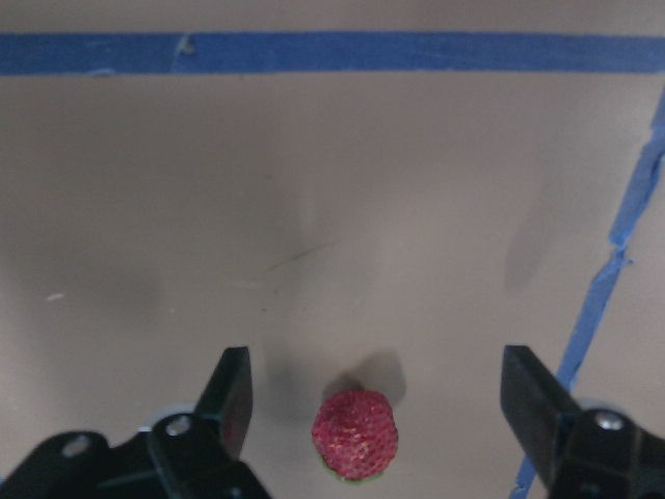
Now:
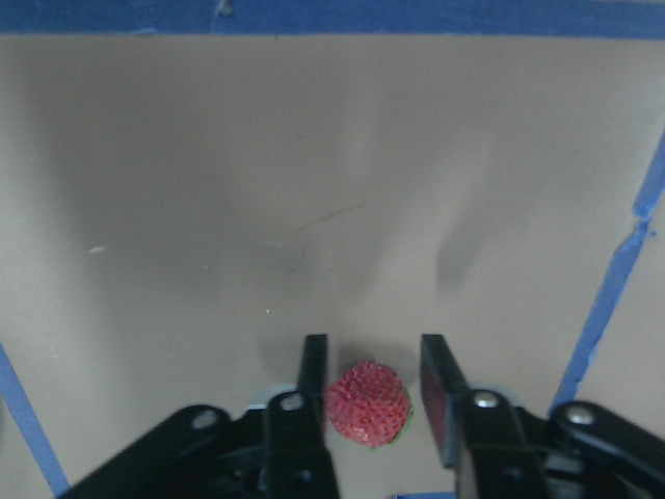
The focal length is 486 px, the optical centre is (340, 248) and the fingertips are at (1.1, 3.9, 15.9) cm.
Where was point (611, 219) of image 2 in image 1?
[587, 249]
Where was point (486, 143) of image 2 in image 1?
[462, 179]
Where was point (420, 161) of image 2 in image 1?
[395, 198]
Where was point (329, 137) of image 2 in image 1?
[300, 176]
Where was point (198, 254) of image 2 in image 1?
[165, 296]
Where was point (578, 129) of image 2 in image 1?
[552, 162]
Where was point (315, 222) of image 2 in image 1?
[287, 262]
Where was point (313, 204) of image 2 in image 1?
[284, 243]
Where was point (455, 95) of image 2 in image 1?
[429, 131]
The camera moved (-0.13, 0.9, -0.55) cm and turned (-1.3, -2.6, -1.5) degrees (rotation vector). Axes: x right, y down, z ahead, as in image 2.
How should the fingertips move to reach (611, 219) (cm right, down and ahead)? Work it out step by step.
In image 1: (587, 249)
Lens distortion: small
With the camera's turn undone = (587, 249) rotated by (1.3, 2.6, 1.5) degrees = (615, 245)
Parallax in y = 245 - 219 = 26 px
Pixels from centre = 245 - 248 = -3 px
Depth = (focal length · move down - pixels from centre · move ahead) / parallax = (486 · 0.9 - (-3) · (-0.55)) / 26 = (437.4 - 1.65) / 26 = 435.75 / 26 = 16.8 cm
Right of the camera = (x - centre x) · depth / focal length = (611 - 340) · 16.8 / 486 = 9.4 cm
Down from the camera = (y - centre y) · depth / focal length = (219 - 248) · 16.8 / 486 = -1.0 cm
Offset = (right, down, depth) - fingertips = (9.4, -1.0, 16.8) - (1.1, 3.9, 15.9) = (8.3, -4.9, 0.9) cm
If I closed now, would that point be between the fingertips? no
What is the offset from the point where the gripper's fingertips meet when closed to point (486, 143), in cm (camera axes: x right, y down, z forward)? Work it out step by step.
In image 1: (462, 179)
Lens distortion: small
With the camera's turn undone = (462, 179) rotated by (1.3, 2.6, 1.5) degrees = (488, 170)
Parallax in y = 170 - 143 = 27 px
Pixels from centre = 170 - 248 = -78 px
Depth = (focal length · move down - pixels from centre · move ahead) / parallax = (486 · 0.9 - (-78) · (-0.55)) / 27 = (437.4 - 42.9) / 27 = 394.5 / 27 = 14.6 cm
Right of the camera = (x - centre x) · depth / focal length = (486 - 340) · 14.6 / 486 = 4.4 cm
Down from the camera = (y - centre y) · depth / focal length = (143 - 248) · 14.6 / 486 = -3.2 cm
Offset = (right, down, depth) - fingertips = (4.4, -3.2, 14.6) - (1.1, 3.9, 15.9) = (3.3, -7.1, -1.3) cm
If I closed now, would that point be between the fingertips? no
